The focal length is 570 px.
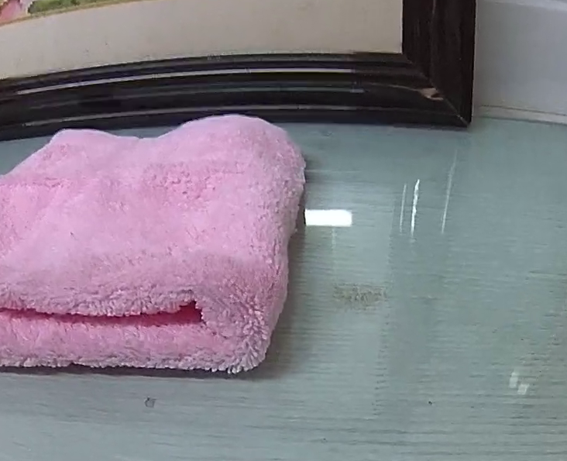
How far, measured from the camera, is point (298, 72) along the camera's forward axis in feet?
1.31

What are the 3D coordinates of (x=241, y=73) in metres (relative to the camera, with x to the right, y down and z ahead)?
(-0.030, -0.113, 0.405)

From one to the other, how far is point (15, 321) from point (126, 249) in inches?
2.19

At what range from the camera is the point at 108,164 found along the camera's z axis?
312 mm

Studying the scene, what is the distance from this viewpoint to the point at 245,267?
8.18 inches

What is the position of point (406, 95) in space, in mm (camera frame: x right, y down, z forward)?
(84, -97, 396)

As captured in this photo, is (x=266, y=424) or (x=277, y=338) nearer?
(x=266, y=424)

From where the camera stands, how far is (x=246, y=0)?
396mm

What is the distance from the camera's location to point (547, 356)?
0.692 feet

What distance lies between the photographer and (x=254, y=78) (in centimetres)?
40.5

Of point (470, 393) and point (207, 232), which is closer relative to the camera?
point (470, 393)

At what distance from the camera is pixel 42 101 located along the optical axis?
42.9 centimetres

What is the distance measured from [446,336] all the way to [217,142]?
0.15 meters

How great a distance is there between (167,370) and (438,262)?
5.29 inches

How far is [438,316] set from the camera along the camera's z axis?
0.766ft

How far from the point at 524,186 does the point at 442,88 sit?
9.8 centimetres

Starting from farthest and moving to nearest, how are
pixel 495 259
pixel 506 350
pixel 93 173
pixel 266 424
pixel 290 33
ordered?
pixel 290 33, pixel 93 173, pixel 495 259, pixel 506 350, pixel 266 424

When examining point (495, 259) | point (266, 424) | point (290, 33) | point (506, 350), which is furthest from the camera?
point (290, 33)

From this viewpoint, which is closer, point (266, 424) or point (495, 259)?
point (266, 424)

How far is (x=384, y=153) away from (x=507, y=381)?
0.20m

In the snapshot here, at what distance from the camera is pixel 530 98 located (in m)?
0.46

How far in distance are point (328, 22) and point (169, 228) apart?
0.719ft

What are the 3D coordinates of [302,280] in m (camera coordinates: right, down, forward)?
(0.008, 0.022, 0.259)
